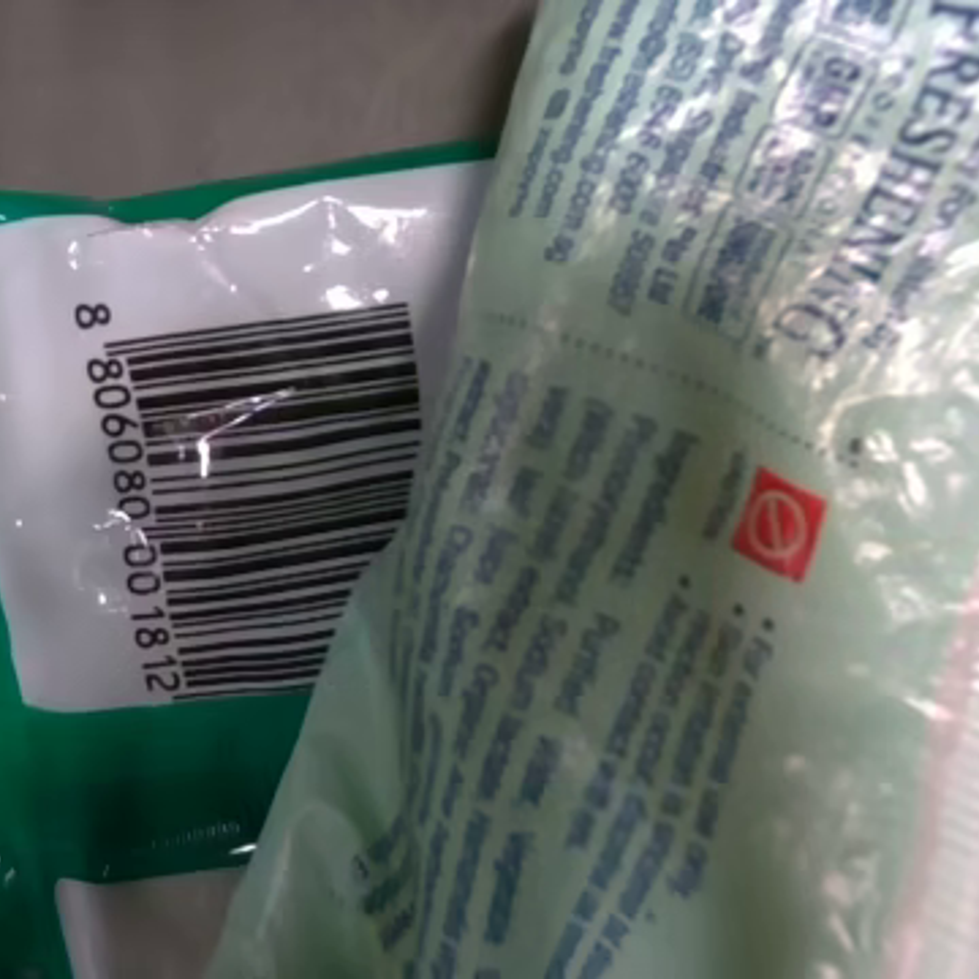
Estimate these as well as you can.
If the white barcode label located at (x=205, y=466) slid sideways at a constant speed, which way, right or left, would get it out of the photo sooner? Return JSON. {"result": "left"}
To find the white barcode label located at (x=205, y=466) in a copy of this photo rotated 180 degrees, should you look on the left or right? Return JSON. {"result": "right"}
